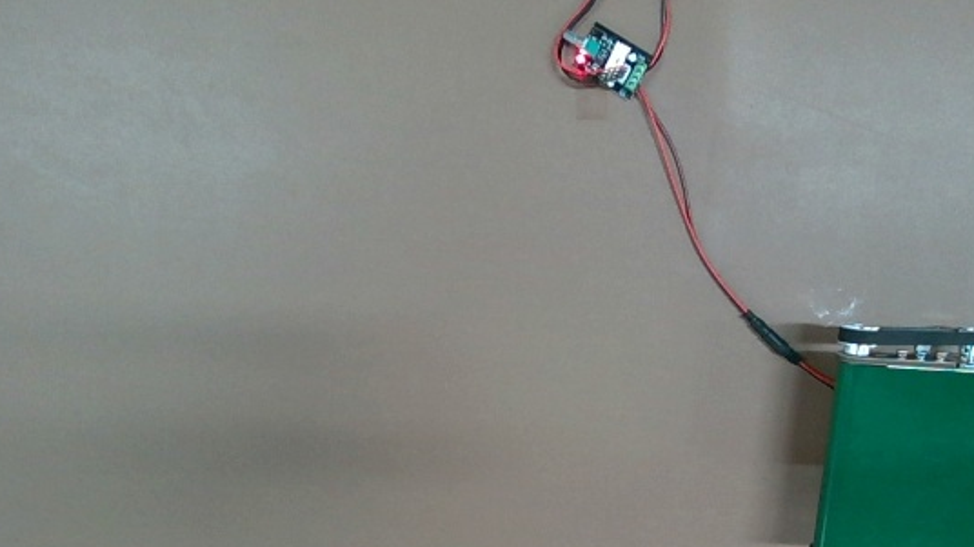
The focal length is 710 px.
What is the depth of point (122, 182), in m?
0.53
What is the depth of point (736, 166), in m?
0.54
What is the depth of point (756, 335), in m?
0.56
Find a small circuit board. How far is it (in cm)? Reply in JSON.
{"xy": [616, 62], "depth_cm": 50.9}
